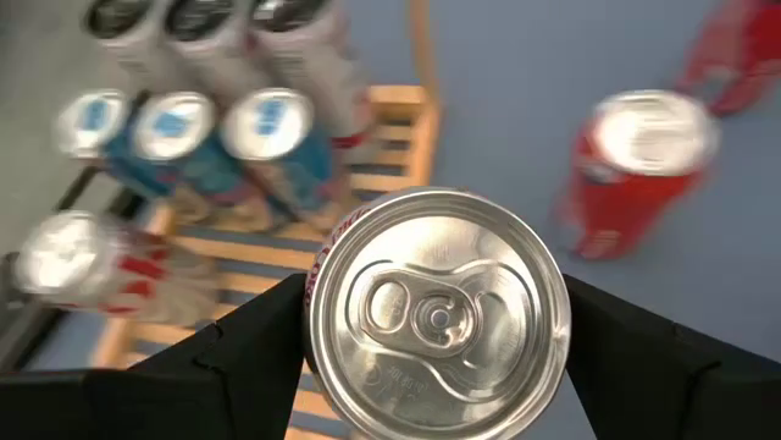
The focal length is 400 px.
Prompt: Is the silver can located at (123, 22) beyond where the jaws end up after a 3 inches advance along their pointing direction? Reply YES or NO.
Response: YES.

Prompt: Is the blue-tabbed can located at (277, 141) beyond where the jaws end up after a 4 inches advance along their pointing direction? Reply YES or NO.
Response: YES.

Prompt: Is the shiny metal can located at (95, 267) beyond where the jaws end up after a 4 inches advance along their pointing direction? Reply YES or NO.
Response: YES.

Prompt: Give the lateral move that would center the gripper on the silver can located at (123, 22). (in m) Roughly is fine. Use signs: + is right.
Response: -0.20

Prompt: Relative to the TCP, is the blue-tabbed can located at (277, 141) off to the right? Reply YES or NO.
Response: NO.

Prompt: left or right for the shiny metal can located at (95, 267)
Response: left

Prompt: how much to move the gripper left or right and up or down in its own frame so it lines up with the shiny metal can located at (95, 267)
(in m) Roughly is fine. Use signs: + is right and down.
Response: (-0.20, 0.06)

